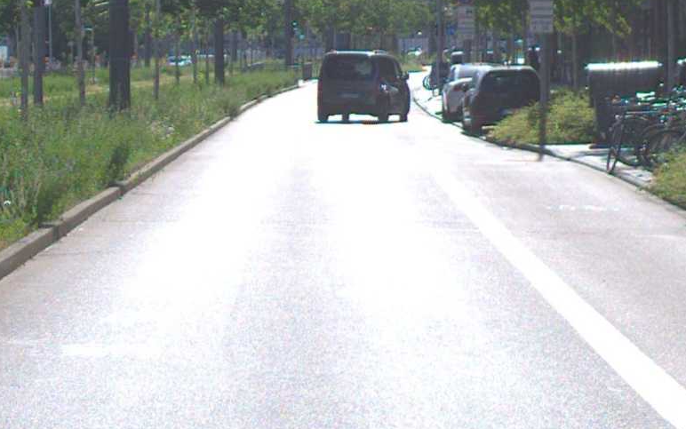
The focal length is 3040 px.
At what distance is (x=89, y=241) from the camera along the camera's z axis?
82.8 ft

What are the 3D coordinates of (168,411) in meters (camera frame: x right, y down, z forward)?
(-0.77, 0.86, 13.43)

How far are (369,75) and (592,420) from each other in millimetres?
63822

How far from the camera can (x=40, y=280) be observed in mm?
21098

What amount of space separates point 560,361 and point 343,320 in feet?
9.18

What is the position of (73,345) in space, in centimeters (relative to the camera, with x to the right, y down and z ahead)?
(-146, 70, 1645)

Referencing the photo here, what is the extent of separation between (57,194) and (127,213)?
3384mm

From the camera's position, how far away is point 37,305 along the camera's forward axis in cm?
1875

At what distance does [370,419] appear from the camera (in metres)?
13.3

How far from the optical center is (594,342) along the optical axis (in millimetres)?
17282

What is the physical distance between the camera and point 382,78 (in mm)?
76782

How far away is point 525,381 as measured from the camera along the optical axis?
1498 centimetres

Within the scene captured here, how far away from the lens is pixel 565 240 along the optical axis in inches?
1080

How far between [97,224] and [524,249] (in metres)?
3.88

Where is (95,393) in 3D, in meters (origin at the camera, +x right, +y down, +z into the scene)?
(-1.15, 0.83, 14.16)

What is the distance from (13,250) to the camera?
21.9 m
